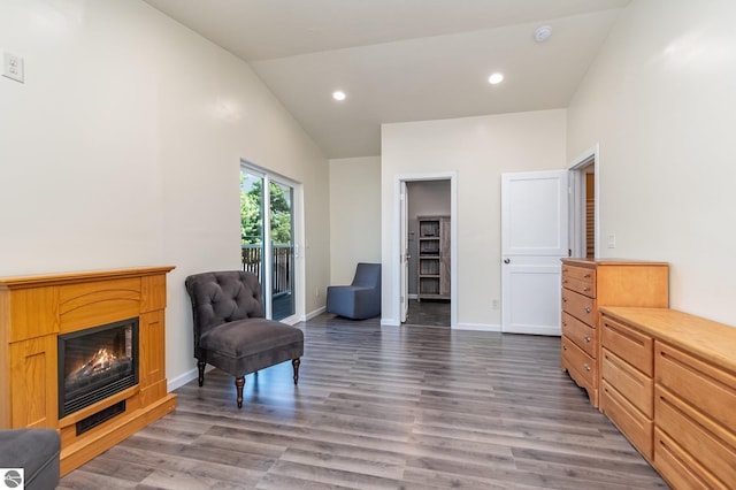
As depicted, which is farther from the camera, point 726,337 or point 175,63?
point 175,63

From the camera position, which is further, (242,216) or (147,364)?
(242,216)

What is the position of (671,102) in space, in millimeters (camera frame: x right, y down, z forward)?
(2030, -951, 2225)

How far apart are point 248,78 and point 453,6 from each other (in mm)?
2201

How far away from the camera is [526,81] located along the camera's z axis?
376cm

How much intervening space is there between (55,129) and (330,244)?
4.23 metres

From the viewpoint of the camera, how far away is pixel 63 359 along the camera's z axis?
172 cm

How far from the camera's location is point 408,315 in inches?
214

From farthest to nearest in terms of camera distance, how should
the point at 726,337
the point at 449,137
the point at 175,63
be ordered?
the point at 449,137 > the point at 175,63 > the point at 726,337

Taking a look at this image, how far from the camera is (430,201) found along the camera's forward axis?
719 cm

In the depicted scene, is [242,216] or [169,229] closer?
[169,229]

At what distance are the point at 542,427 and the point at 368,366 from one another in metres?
1.53

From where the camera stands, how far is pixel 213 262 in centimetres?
310

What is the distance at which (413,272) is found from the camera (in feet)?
23.6

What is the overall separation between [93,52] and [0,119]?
0.74 metres

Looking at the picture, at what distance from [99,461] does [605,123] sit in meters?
4.53

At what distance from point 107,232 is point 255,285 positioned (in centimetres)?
124

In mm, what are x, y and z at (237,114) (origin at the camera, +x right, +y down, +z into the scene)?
(-1349, -1349, 3432)

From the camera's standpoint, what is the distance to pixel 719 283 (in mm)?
1841

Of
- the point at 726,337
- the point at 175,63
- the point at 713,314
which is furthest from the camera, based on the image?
the point at 175,63

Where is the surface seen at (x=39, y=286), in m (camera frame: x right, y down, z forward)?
(-1.58, 0.20, 1.60)

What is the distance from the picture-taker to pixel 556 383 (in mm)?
2732

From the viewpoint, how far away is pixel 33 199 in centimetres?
179
